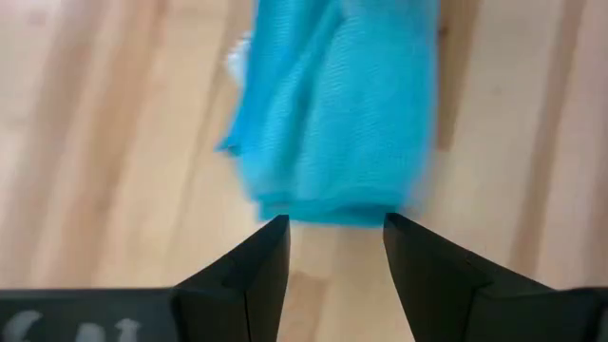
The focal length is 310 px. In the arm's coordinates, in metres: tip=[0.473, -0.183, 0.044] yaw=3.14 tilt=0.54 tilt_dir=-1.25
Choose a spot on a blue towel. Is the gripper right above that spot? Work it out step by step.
Blue towel: pixel (362, 120)
Going straight down, the gripper lands at: (345, 226)
Error right in the image ≈ 0.011 m
Error up in the image ≈ 0.042 m
Image right, in the arm's axes = (cos(yaw), sin(yaw)) = (cos(3.14), sin(3.14)) = (-1.000, 0.002)
Image up, in the arm's axes = (-sin(yaw), cos(yaw)) = (-0.002, -1.000)
Move = error right · image right + error up · image up = 0.011 · (-1.000, 0.002) + 0.042 · (-0.002, -1.000) = (-0.011, -0.042) m
New position = tip + move = (0.473, -0.183) + (-0.011, -0.042) = (0.462, -0.225) m
Distance to move = √((-0.011)² + (-0.042)²) = 0.043 m
Lined up (within 0.02 m)? 0.043 ≥ 0.02, so no
